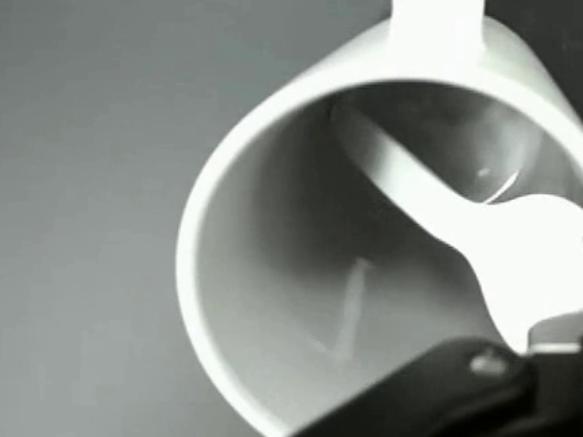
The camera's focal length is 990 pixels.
**Are the camera and point column 516, row 135 less than 5 inches apart? Yes or no?**
No

**Has point column 112, row 19 got more than 10 inches of space between it and the camera? Yes or no?**
Yes

**Tell me the distance between the camera and point column 432, row 370. Answer in a sentence.**
It's 4.7 inches away.

**Depth reading at point column 184, row 84? Answer in a sentence.**
It's 12.8 inches away.

**Taking point column 454, row 406 as the reference, how far behind it is point column 57, row 343 in depth? Tell me briefly.**
Around 10.4 inches, I think.

**what is distance between point column 454, row 406 and point column 518, row 23
Tell me briefly.**
About 7.8 inches, straight-line.

